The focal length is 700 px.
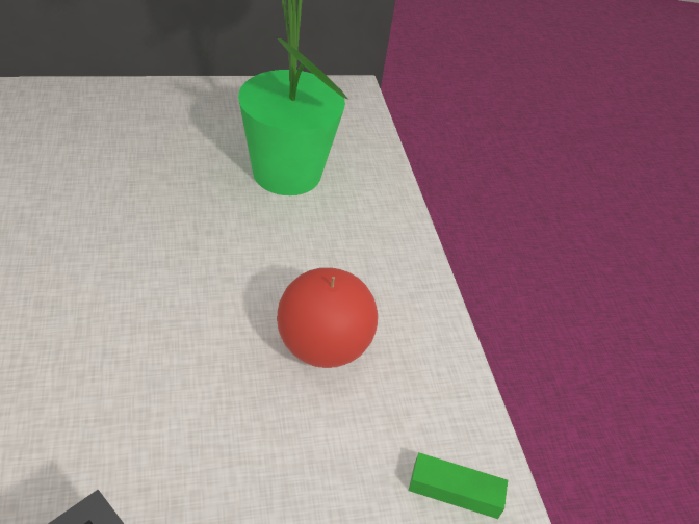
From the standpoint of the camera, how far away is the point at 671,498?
149.4 cm

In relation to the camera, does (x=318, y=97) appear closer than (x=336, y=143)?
Yes

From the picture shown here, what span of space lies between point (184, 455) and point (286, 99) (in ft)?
1.16

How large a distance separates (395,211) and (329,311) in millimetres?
227

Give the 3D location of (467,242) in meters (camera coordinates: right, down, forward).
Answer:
(0.330, -0.054, 1.972)

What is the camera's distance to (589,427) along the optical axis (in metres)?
1.59

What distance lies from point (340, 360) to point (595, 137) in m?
2.10

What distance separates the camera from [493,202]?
2.11 m

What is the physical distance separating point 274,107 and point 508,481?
396mm

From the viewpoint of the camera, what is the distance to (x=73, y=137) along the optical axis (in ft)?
2.49

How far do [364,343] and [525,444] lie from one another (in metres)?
1.11

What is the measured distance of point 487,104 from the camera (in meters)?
2.48

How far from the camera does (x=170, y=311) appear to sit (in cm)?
61.0

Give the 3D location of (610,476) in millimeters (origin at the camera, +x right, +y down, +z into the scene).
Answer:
(557, 460, 1513)

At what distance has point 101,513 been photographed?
0.41 metres

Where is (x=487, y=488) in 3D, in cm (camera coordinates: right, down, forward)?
(10.0, 16.4, 51.1)

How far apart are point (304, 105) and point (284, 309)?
23.1cm

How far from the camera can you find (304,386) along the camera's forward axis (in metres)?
0.57

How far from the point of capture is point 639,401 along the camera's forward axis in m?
1.66
